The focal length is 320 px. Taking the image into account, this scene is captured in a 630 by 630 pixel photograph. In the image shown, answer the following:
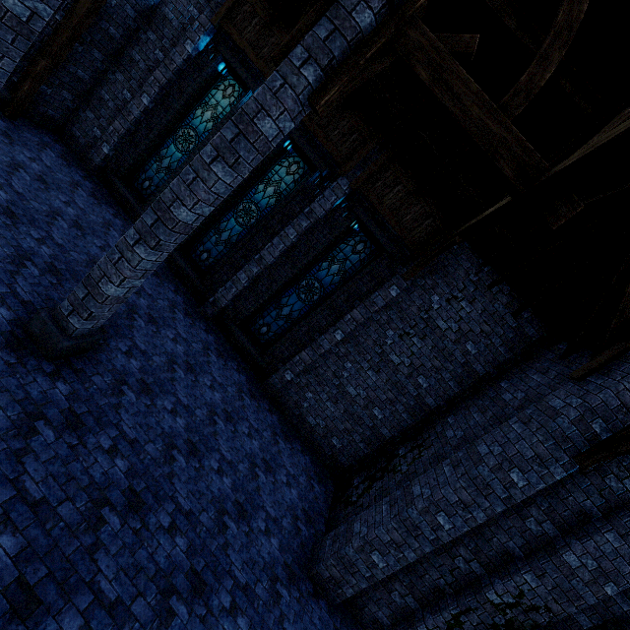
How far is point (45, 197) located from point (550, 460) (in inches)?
466

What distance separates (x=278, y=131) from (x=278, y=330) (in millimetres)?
6334

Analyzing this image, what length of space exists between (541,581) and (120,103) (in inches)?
602

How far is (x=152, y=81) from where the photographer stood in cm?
921

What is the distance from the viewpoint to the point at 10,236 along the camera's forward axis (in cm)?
600

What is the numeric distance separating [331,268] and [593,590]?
8314 mm

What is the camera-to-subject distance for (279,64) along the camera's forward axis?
4035 mm

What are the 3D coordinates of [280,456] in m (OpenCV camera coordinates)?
(-0.90, 3.65, 8.14)

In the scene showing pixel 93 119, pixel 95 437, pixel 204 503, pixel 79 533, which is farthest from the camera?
pixel 93 119

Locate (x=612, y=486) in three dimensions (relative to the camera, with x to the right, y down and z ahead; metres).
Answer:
(5.01, 2.89, 5.30)

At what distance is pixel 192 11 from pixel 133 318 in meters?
8.79

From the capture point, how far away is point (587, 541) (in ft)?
17.1

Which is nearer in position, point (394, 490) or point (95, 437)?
point (95, 437)

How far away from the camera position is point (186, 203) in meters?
4.34

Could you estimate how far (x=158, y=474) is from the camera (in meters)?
5.21

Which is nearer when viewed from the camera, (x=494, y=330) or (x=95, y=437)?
(x=95, y=437)

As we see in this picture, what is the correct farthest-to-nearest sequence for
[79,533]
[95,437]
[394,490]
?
[394,490], [95,437], [79,533]

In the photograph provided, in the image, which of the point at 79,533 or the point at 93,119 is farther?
the point at 93,119

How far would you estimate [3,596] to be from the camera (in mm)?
3111

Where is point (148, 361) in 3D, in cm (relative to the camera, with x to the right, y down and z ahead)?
(-354, 99, 668)

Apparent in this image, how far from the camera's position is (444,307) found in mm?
8367

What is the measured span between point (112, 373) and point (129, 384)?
13.8 inches

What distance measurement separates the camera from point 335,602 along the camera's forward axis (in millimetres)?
6219
